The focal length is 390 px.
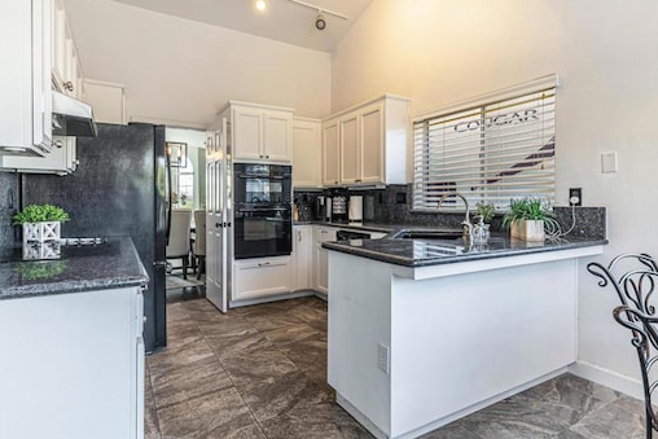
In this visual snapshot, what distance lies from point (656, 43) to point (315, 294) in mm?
3885

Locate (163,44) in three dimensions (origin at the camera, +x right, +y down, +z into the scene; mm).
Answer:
(-1886, -2012, 4475)

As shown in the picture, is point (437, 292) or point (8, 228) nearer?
point (437, 292)

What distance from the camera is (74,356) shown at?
4.35 ft

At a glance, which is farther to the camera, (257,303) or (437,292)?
(257,303)

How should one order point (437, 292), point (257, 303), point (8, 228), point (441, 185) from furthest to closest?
point (257, 303), point (441, 185), point (8, 228), point (437, 292)

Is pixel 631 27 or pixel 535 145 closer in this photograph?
pixel 631 27

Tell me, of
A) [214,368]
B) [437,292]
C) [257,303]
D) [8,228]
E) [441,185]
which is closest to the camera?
[437,292]

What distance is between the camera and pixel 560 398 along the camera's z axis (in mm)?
2272

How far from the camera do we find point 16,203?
8.50 feet

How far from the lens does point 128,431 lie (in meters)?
1.40

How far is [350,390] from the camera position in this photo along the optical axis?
210 centimetres

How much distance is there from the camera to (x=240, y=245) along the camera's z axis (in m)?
4.21

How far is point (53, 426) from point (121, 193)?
200 centimetres

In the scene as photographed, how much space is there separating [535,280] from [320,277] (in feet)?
8.81

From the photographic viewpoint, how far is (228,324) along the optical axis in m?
3.79

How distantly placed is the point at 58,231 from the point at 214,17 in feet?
11.7

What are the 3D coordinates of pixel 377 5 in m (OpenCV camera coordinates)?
(0.58, -2.53, 4.47)

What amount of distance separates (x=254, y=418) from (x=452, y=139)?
2.79 m

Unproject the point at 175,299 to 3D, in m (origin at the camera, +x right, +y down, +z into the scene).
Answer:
(-1.84, 0.96, 4.79)

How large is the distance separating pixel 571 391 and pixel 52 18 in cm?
340

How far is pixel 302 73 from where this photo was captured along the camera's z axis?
17.4 ft

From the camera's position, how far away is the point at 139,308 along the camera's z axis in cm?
164
